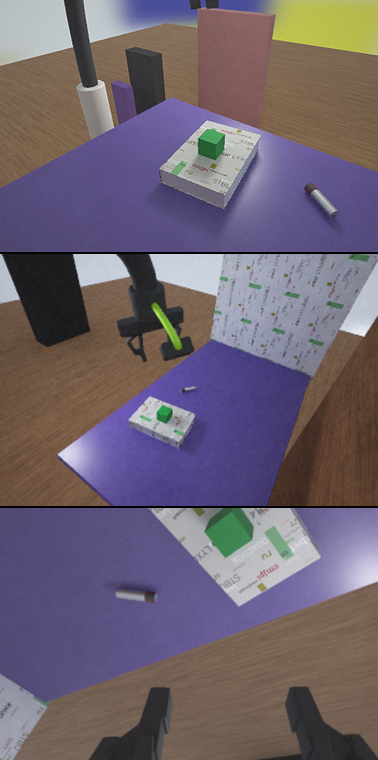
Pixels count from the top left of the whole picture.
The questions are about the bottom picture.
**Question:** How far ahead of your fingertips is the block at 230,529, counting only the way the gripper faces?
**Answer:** 22.4 centimeters more.

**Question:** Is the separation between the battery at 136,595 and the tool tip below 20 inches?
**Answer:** Yes.

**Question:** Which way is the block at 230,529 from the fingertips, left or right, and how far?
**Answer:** Looks like 1.1 centimeters to the right.

